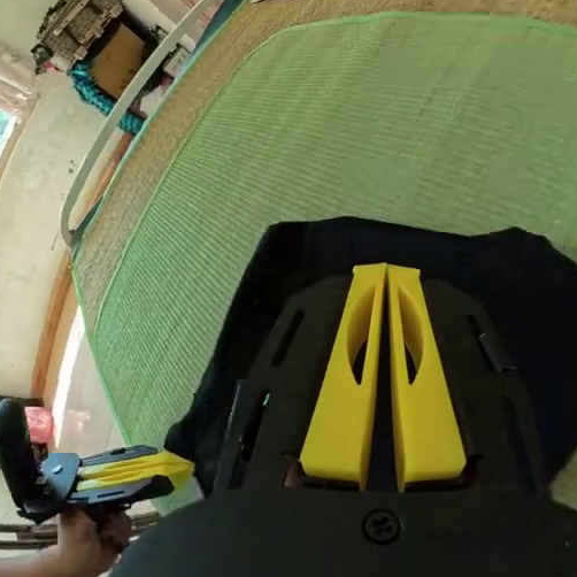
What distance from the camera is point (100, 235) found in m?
0.68

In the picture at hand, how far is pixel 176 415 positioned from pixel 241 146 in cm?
33.8

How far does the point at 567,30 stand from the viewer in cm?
16.4

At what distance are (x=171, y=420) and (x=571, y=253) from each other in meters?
0.42

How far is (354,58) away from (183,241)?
31.7 centimetres

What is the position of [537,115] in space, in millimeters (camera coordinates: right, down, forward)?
(187, -140, 179)

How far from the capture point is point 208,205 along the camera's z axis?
416 mm

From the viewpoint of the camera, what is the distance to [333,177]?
11.55 inches

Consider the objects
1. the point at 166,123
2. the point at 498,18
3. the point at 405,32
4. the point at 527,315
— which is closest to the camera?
the point at 527,315

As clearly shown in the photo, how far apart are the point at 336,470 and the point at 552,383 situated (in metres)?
0.16

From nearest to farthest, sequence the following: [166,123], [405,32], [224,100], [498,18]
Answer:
[498,18], [405,32], [224,100], [166,123]

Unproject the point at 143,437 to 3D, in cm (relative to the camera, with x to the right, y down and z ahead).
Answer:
(-20.0, 19.0, 39.0)

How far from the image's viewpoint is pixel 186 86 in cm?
64.3

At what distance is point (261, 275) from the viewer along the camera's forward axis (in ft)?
0.90

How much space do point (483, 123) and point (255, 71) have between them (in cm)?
39.9

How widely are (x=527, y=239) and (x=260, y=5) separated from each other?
78.8 cm

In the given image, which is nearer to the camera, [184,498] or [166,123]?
[184,498]

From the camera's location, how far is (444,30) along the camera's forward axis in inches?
9.99

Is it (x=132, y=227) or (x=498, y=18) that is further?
(x=132, y=227)

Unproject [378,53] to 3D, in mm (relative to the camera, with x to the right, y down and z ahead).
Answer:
(88, -272, 304)

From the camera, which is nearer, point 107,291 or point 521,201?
point 521,201

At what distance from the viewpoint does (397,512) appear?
4.6 centimetres

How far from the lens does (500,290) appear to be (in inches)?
6.63
